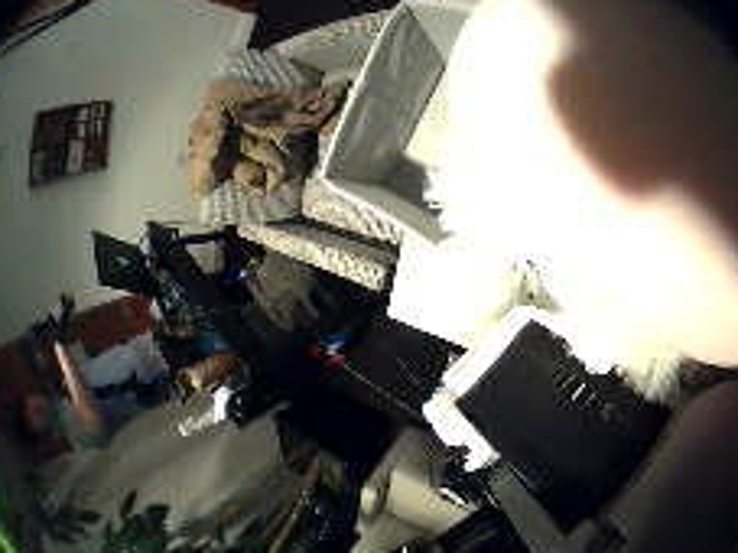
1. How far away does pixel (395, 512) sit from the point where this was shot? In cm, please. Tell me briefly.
The z-distance from the camera to pixel (395, 512) is 103.0 centimetres.
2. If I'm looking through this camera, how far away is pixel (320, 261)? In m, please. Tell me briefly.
Pixel (320, 261) sits 0.748 metres from the camera.
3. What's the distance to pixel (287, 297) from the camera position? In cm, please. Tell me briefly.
From where the picture was taken, pixel (287, 297) is about 116.9 centimetres away.
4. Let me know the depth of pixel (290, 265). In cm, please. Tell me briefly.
Pixel (290, 265) lies at roughly 112.1 centimetres from the camera.
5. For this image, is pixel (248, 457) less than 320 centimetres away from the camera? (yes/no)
yes
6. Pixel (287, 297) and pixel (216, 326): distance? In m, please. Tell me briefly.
The vector from pixel (287, 297) to pixel (216, 326) has a length of 0.506 metres.
